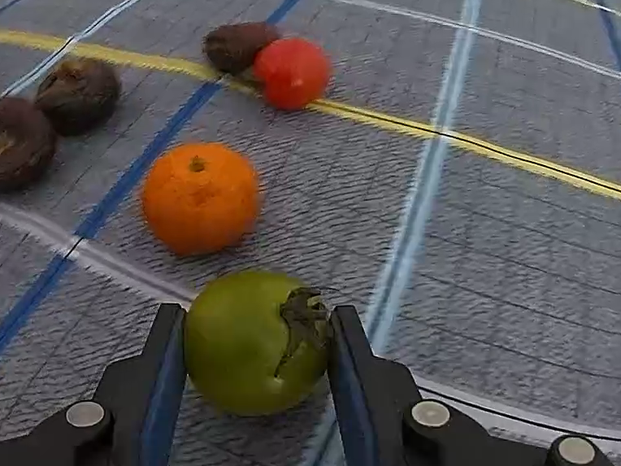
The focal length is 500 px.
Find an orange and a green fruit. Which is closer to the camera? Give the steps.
Orange: pixel (200, 191), depth ≈ 14.7 cm
Green fruit: pixel (258, 334), depth ≈ 10.4 cm
Comparison: 10.4 < 14.7
Answer: green fruit
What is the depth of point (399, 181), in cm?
18.1
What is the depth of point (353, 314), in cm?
10.9
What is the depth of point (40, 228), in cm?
17.3
